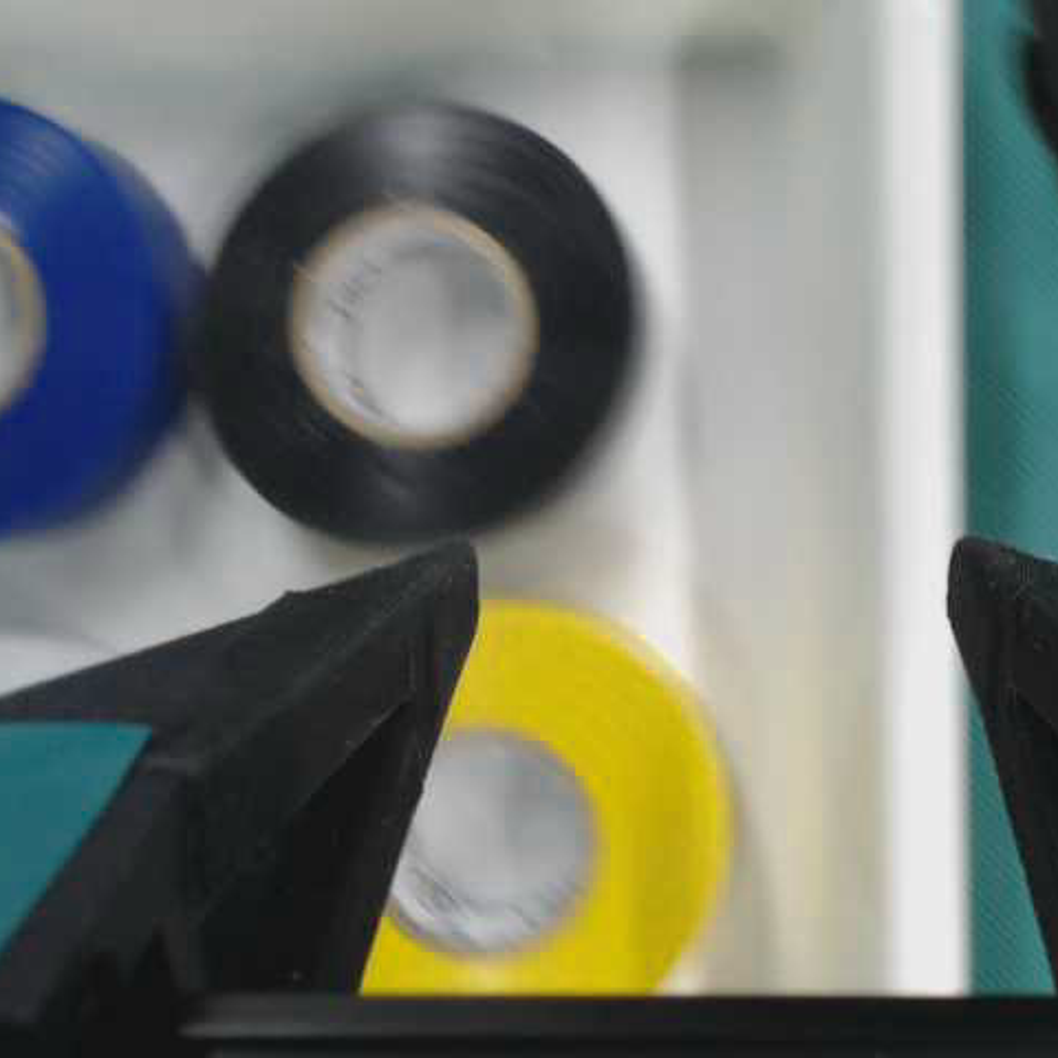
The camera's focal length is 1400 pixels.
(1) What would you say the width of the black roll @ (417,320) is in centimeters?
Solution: 6.3 centimetres
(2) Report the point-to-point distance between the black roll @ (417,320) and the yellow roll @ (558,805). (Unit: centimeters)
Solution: 8.3 centimetres
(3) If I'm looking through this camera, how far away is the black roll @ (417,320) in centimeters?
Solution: 23.2 centimetres
